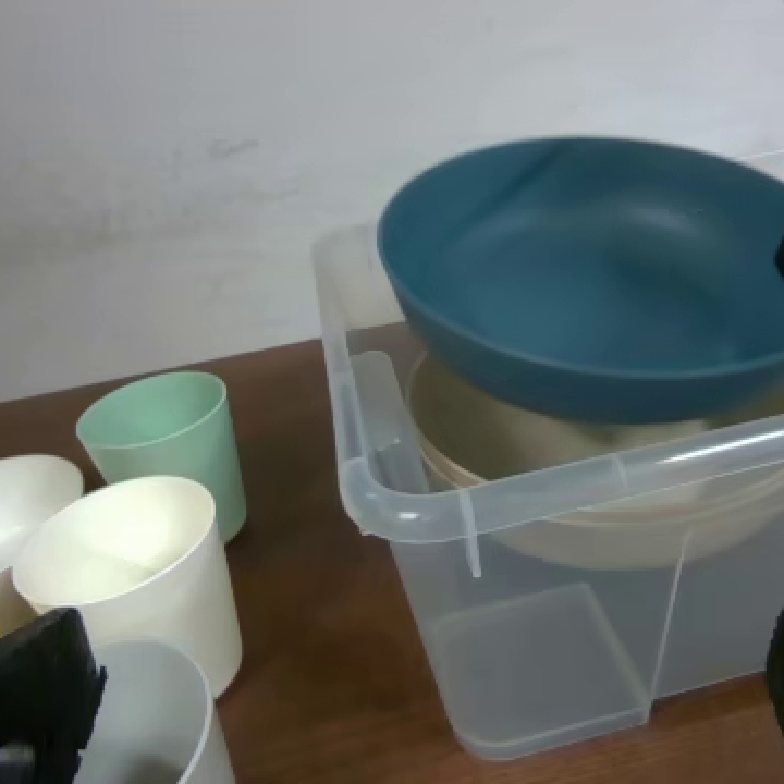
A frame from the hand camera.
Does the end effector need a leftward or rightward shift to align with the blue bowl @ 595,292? Right
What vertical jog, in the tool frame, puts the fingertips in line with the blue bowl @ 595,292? 0.039 meters down
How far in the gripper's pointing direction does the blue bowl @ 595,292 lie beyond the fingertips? 0.273 meters
